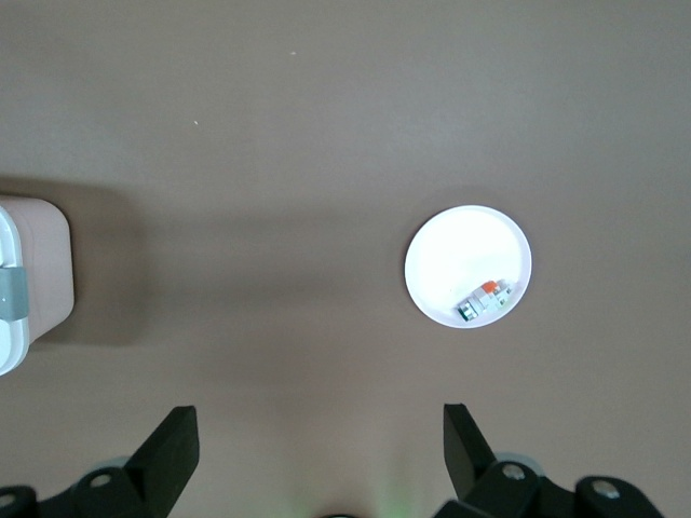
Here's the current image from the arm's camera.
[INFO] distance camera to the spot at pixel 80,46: 57.0 cm
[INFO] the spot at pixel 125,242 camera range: 63.1 cm
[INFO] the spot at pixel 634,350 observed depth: 64.9 cm
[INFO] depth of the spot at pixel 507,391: 67.0 cm
